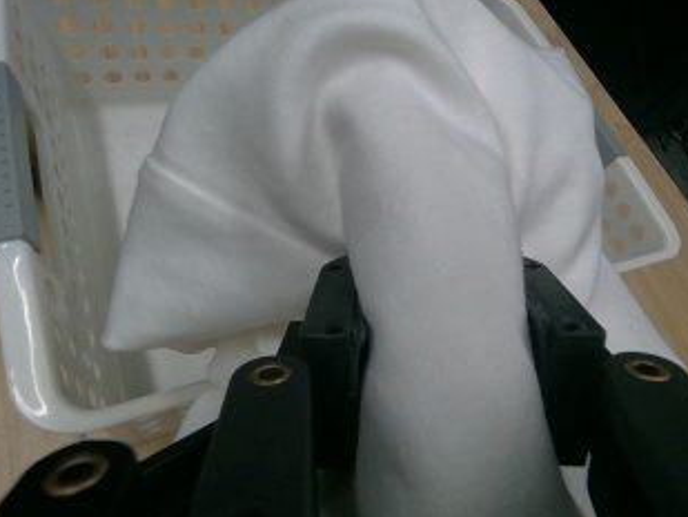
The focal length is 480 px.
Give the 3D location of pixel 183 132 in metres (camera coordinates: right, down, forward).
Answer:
(-0.034, -0.027, 0.107)

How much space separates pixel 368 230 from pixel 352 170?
0.012m

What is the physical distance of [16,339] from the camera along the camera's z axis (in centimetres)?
14.8

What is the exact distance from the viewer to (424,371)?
7.1 centimetres

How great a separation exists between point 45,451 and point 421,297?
0.657 feet

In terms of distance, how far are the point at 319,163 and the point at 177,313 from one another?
5.6 centimetres

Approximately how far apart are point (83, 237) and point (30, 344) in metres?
0.108

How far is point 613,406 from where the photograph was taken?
0.062 metres

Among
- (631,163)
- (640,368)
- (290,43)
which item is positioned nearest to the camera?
(640,368)

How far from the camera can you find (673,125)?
1.575 meters

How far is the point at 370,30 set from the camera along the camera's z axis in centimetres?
8.5

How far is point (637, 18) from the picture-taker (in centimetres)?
136.6

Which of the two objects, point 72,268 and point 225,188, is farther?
point 72,268

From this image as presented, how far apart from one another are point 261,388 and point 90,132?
272 mm

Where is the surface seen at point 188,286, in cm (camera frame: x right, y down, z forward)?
(-3.7, 0.7, 11.9)

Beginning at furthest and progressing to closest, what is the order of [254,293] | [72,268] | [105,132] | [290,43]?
[105,132]
[72,268]
[254,293]
[290,43]

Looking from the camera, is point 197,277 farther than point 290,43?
Yes

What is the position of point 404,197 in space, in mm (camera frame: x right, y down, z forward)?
(10, -10, 79)

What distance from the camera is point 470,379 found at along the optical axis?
69mm

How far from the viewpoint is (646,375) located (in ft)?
0.220

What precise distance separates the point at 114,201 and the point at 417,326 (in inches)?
9.49

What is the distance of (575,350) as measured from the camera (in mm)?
70

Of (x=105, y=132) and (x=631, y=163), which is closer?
(x=631, y=163)
